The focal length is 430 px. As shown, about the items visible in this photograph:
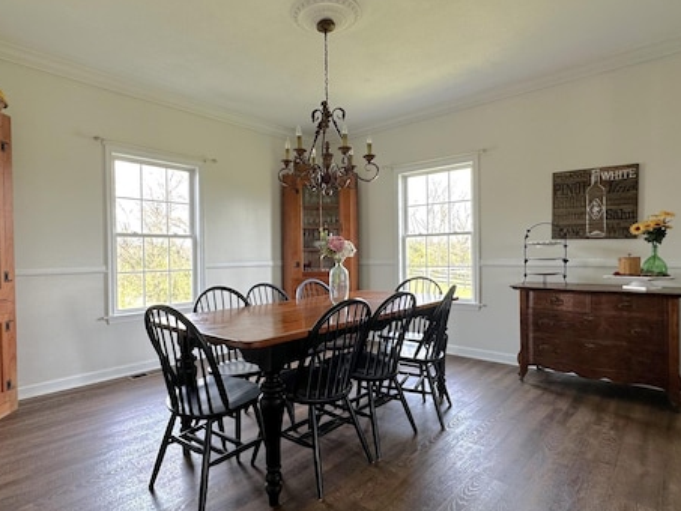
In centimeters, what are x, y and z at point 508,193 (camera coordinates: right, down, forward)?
(167, -62, 440)

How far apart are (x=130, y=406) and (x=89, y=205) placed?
1.81 m

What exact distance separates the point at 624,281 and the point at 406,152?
255 cm

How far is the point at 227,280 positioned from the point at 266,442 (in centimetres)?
294

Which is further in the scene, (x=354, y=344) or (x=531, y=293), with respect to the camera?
(x=531, y=293)

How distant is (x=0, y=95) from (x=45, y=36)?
0.57 meters

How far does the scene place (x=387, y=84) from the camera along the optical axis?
416 cm

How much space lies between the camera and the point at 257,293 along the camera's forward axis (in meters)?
4.86

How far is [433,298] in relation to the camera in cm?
352

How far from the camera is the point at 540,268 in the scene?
13.9ft

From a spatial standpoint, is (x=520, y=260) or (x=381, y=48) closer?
(x=381, y=48)

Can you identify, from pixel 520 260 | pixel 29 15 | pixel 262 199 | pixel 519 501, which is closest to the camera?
pixel 519 501

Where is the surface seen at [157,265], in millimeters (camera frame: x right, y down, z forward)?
(-1881, 101, 4246)

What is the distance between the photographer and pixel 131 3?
2688 millimetres

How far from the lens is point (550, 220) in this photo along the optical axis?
4156 millimetres

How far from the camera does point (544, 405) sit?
329 centimetres

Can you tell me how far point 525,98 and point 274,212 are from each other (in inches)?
119

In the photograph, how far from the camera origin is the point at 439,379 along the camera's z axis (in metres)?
3.23

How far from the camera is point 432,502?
2.04 metres

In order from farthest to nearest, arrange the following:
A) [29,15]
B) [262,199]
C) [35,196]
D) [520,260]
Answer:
[262,199] > [520,260] > [35,196] > [29,15]

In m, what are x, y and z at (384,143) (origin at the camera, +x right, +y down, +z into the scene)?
(0.52, -1.38, 5.31)

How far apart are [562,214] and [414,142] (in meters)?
1.81

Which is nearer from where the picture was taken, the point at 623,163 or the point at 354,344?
the point at 354,344
